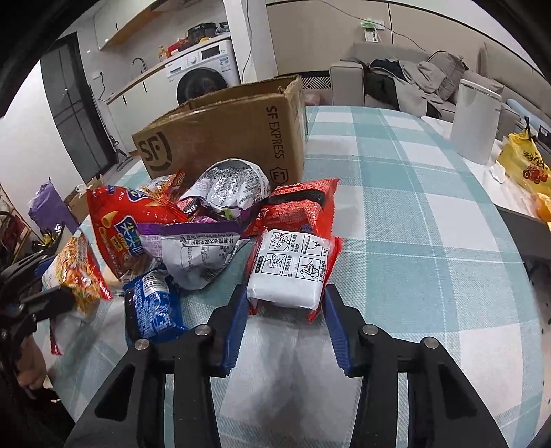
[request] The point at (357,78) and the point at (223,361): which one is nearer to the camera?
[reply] The point at (223,361)
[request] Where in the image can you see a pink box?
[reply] Not in frame
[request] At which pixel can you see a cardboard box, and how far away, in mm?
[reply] (220,138), 171 millimetres
